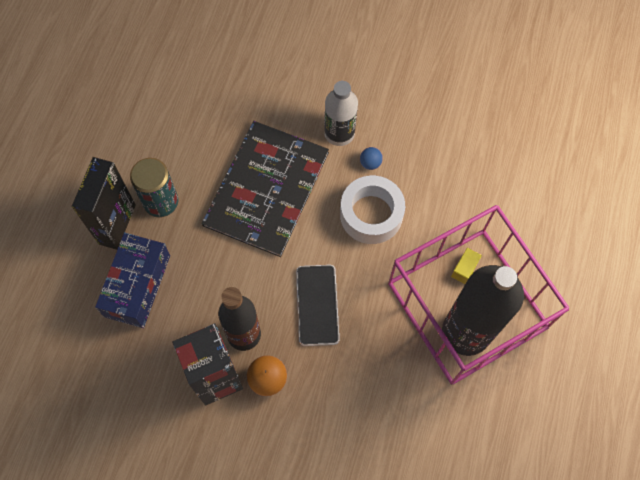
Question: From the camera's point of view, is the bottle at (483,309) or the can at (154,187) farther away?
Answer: the can

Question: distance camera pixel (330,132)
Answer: 1.51 m

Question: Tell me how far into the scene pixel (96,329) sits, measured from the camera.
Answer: 1.42 m

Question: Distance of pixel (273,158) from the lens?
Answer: 1.53 m

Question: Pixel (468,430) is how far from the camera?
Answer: 1.37 m

